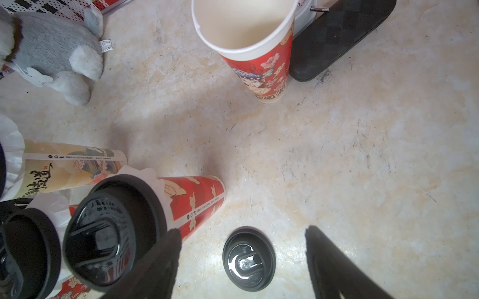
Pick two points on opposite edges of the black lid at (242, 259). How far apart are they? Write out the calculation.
True size ≈ 8.6 cm
Endpoints: (222, 259), (275, 259)
Size in pixels = 275 - 222 = 53 px
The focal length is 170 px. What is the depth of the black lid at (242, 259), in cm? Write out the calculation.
Distance from the camera = focal length * true size / size in pixels = 170 * 8.6 / 53 = 27.6 cm
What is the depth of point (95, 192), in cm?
13.7
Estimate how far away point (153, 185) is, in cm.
14.6
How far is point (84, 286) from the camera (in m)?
0.26
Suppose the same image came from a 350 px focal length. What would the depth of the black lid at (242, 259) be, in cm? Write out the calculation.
Distance from the camera = focal length * true size / size in pixels = 350 * 8.6 / 53 = 56.8 cm
